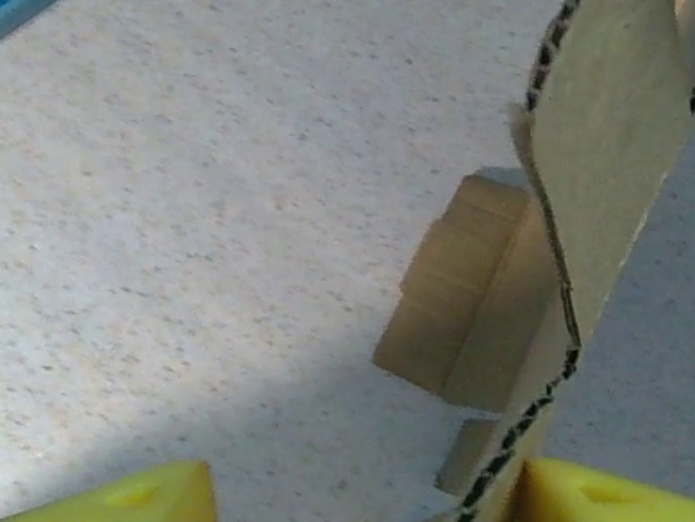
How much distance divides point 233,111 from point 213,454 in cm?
23.6

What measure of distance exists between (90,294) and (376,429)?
0.194m

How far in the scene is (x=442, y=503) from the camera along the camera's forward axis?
39.8cm

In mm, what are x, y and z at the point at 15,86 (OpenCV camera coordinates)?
(-237, -124, 495)

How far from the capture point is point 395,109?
503 millimetres

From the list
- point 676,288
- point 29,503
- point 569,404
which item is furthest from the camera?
point 676,288

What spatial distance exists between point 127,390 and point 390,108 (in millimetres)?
262

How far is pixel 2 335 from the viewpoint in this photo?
42.3 cm

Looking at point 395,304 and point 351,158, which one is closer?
point 395,304

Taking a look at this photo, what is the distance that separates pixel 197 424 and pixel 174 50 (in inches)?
10.83

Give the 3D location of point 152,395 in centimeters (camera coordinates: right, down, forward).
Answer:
(-11.4, 7.9, 41.3)

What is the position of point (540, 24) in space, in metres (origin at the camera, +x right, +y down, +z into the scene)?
(0.153, -0.187, 0.544)

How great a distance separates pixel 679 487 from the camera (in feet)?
1.340

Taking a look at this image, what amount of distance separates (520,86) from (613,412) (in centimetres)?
24.3

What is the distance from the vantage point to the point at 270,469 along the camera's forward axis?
40.1cm

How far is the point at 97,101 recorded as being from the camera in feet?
1.619

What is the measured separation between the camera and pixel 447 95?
1.677 feet

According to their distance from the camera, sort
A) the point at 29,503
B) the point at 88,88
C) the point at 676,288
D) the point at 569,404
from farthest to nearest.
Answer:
1. the point at 88,88
2. the point at 676,288
3. the point at 569,404
4. the point at 29,503

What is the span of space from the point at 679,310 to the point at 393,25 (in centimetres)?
29.2

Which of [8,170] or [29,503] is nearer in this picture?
[29,503]

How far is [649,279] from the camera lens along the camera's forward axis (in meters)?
0.460

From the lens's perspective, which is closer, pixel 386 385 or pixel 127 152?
pixel 386 385

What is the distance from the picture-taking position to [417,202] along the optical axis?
474mm
